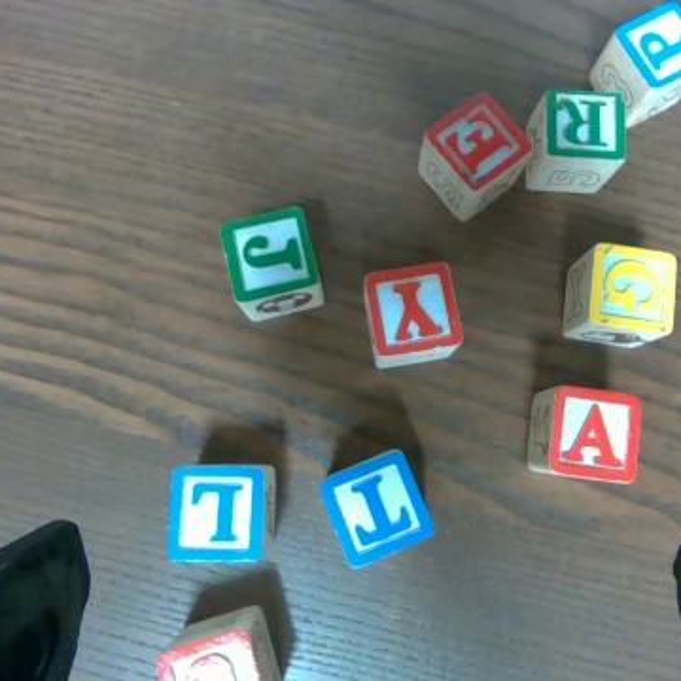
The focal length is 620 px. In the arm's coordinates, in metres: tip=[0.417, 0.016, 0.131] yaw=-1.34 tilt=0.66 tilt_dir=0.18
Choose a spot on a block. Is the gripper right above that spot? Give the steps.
Block: pixel (379, 513)
Spot straight below the gripper: (357, 510)
Error right in the picture ≈ 0.007 m
Error up in the picture ≈ -0.001 m
Picture right, in the arm's axes = (cos(yaw), sin(yaw)) = (cos(-1.34), sin(-1.34)) = (0.229, -0.973)
Picture up, in the arm's axes = (-sin(yaw), cos(yaw)) = (0.973, 0.229)
Move = error right × picture right + error up × picture up = 0.007 × (0.229, -0.973) + (-0.001) × (0.973, 0.229) = (0.001, -0.007) m
New position = tip + move = (0.417, 0.016) + (0.001, -0.007) = (0.418, 0.009) m
Length of the move = √(0.001² + (-0.007)²) = 0.007 m
Lined up (within 0.02 m)? 0.007 < 0.02, so yes
